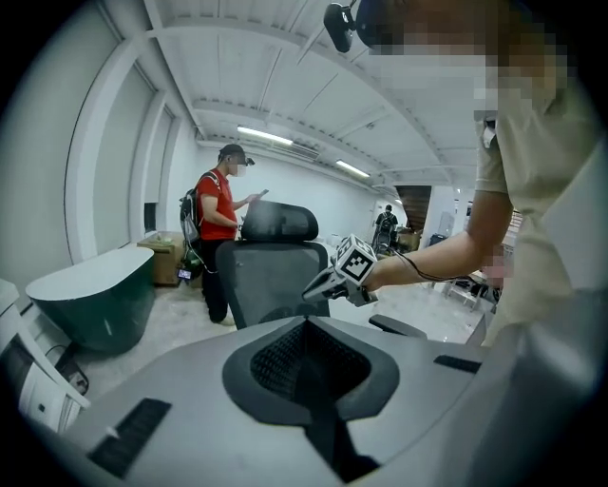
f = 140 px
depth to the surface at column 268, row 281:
1.8 ft
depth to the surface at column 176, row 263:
4.5 ft
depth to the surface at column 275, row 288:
1.9 ft
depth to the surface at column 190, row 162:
8.3 ft
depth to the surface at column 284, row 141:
8.6 ft
